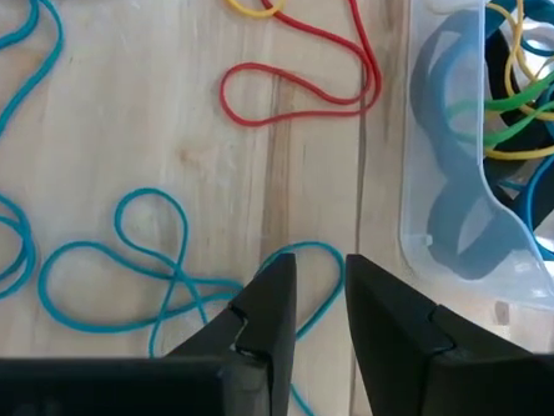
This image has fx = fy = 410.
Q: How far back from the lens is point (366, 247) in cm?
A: 18.4 cm
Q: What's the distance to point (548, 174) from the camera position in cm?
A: 17.7 cm
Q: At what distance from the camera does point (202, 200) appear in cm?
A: 16.7 cm
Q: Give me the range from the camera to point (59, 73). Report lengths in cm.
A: 15.9 cm
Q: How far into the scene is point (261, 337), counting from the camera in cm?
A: 6.2 cm
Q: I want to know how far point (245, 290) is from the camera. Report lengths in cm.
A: 8.1 cm
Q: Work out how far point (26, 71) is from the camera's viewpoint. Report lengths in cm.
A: 15.5 cm
